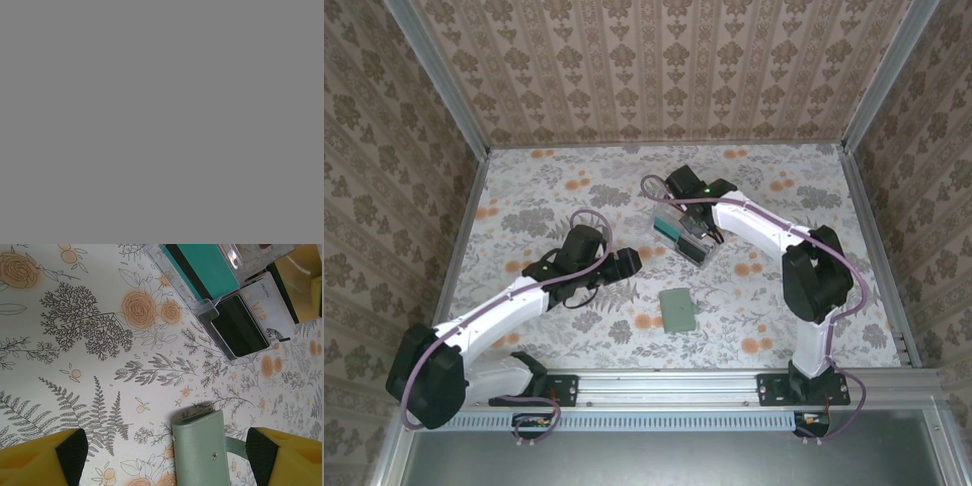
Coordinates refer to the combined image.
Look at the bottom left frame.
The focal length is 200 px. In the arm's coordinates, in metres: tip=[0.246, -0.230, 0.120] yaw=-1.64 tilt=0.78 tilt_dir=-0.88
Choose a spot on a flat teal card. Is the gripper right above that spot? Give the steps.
Flat teal card: pixel (206, 264)
Going straight down, the gripper lands at: (97, 409)
Gap right in the picture ≈ 0.104 m
Gap up in the picture ≈ 0.151 m
Picture right, in the arm's axes = (cos(yaw), sin(yaw)) = (cos(-1.64), sin(-1.64)) = (-0.069, -0.998)
Picture up, in the arm's axes = (-sin(yaw), cos(yaw)) = (0.998, -0.069)
Move = gap right × picture right + gap up × picture up = 0.104 × (-0.069, -0.998) + 0.151 × (0.998, -0.069) = (0.144, -0.114) m
Target = tip + move = (0.246, -0.230) + (0.144, -0.114) = (0.390, -0.344) m
Length of the move = √(0.144² + (-0.114)²) = 0.184 m
Lined up (within 0.02 m)? 0.184 ≥ 0.02, so no
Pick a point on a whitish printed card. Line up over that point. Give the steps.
Whitish printed card: pixel (274, 310)
Going straight down, the gripper lands at: (97, 409)
Gap right in the picture ≈ 0.185 m
Gap up in the picture ≈ 0.106 m
Picture right, in the arm's axes = (cos(yaw), sin(yaw)) = (cos(-1.64), sin(-1.64)) = (-0.069, -0.998)
Picture up, in the arm's axes = (-sin(yaw), cos(yaw)) = (0.998, -0.069)
Move = gap right × picture right + gap up × picture up = 0.185 × (-0.069, -0.998) + 0.106 × (0.998, -0.069) = (0.093, -0.192) m
Target = tip + move = (0.246, -0.230) + (0.093, -0.192) = (0.339, -0.422) m
Length of the move = √(0.093² + (-0.192)²) = 0.213 m
Lined up before moving (within 0.02 m)? 0.213 ≥ 0.02, so no
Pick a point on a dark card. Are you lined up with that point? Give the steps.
Dark card: pixel (241, 327)
Going straight down, the gripper lands at: (97, 409)
Gap right in the picture ≈ 0.161 m
Gap up in the picture ≈ 0.088 m
Picture right, in the arm's axes = (cos(yaw), sin(yaw)) = (cos(-1.64), sin(-1.64)) = (-0.069, -0.998)
Picture up, in the arm's axes = (-sin(yaw), cos(yaw)) = (0.998, -0.069)
Move = gap right × picture right + gap up × picture up = 0.161 × (-0.069, -0.998) + 0.088 × (0.998, -0.069) = (0.077, -0.167) m
Target = tip + move = (0.246, -0.230) + (0.077, -0.167) = (0.323, -0.397) m
Length of the move = √(0.077² + (-0.167)²) = 0.184 m
Lined up (within 0.02 m)? 0.184 ≥ 0.02, so no
